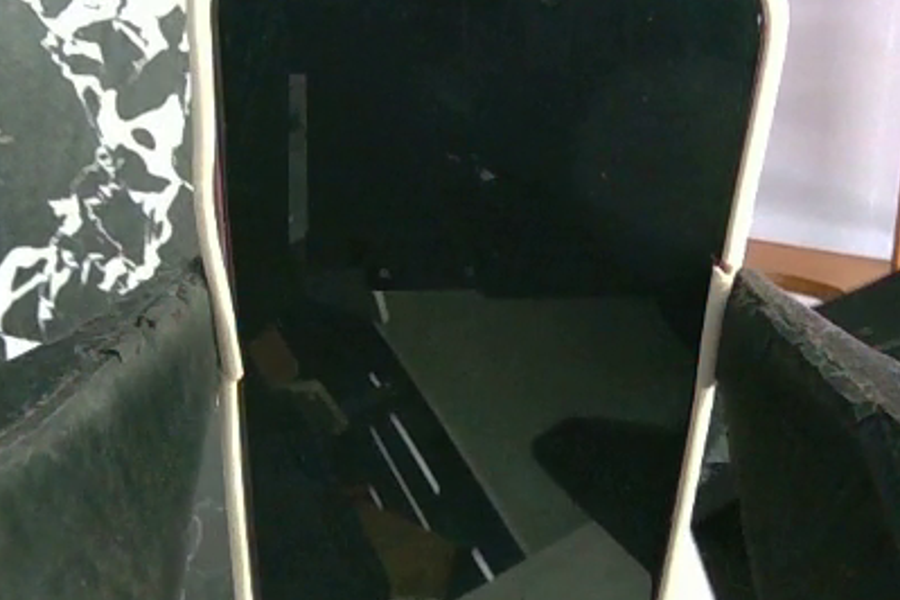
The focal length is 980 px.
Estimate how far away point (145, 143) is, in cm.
25.4
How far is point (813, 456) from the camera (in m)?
0.103
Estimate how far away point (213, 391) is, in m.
0.137
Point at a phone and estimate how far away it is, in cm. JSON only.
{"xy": [486, 62], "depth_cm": 12.5}
